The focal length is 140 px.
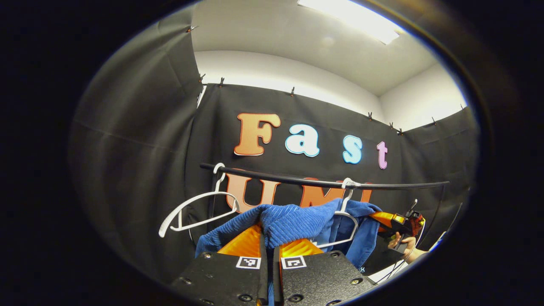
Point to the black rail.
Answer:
[323, 182]

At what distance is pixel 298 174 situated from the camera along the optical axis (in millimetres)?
769

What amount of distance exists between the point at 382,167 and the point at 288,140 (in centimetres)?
87.8

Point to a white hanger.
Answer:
[345,217]

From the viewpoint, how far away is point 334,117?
910 millimetres

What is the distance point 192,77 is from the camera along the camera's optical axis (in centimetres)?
63.1

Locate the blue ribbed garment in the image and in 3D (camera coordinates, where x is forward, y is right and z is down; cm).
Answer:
(293,221), at (11.3, 2.1, 7.1)

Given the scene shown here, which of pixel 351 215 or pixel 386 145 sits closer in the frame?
pixel 351 215

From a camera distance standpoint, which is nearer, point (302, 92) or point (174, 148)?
point (174, 148)

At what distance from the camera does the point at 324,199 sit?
73.8 cm

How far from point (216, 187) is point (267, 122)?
2.024 ft

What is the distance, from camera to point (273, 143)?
0.807 m

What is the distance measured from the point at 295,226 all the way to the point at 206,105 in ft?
3.262

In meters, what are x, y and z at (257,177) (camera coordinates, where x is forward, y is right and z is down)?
(0.327, -0.033, 0.062)

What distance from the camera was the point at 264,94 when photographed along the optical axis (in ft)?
2.971

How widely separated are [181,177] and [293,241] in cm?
80.7

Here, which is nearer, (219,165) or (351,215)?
(351,215)

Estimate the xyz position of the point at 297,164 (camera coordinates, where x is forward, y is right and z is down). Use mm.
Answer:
(787, 153, 61)

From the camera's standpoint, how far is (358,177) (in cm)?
81.5

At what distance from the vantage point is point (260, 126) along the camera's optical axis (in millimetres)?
837
